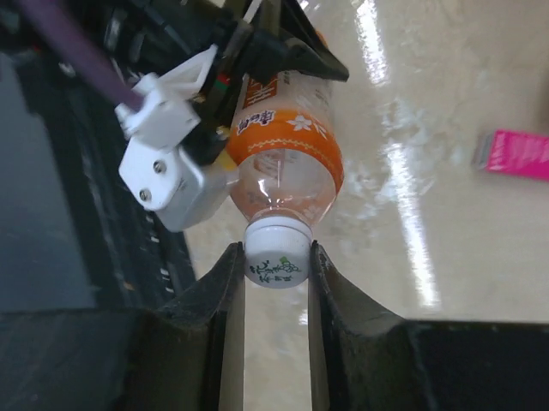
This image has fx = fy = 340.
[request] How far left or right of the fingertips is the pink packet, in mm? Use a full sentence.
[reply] With respect to the gripper tips, the lateral displacement of the pink packet is 198 mm right.
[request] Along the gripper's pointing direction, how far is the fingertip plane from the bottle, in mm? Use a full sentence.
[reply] In the pointing direction, the distance still to close between the jaws and the bottle is 44 mm.
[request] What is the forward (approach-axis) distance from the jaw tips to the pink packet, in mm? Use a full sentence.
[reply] Along the gripper's pointing direction, the pink packet lies ahead of the fingertips by 143 mm.
